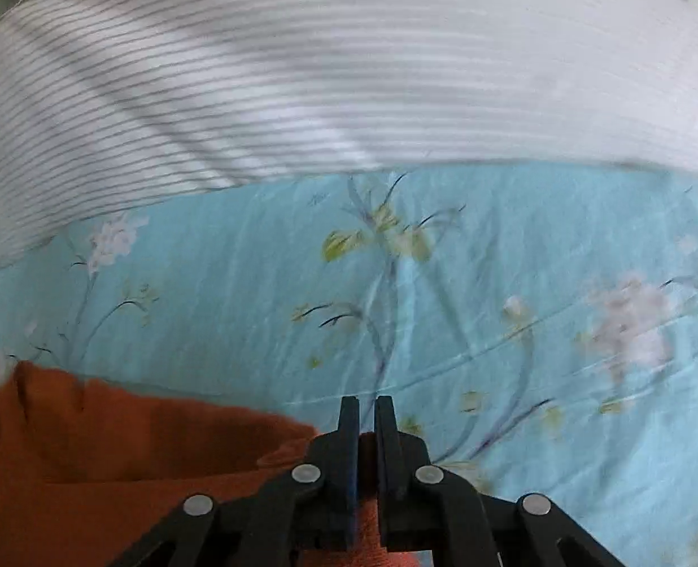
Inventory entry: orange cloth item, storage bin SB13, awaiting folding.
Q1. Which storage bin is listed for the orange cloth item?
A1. The orange cloth item is listed under storage bin SB13.

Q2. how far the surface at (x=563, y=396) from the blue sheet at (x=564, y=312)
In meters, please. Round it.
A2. 0.04

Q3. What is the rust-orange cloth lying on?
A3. A blue floral sheet

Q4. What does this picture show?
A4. A black two-fingered gripper is over a rust-orange cloth on a light blue floral sheet, with a pale striped fabric across the top.

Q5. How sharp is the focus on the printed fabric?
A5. Somewhat soft and blurry

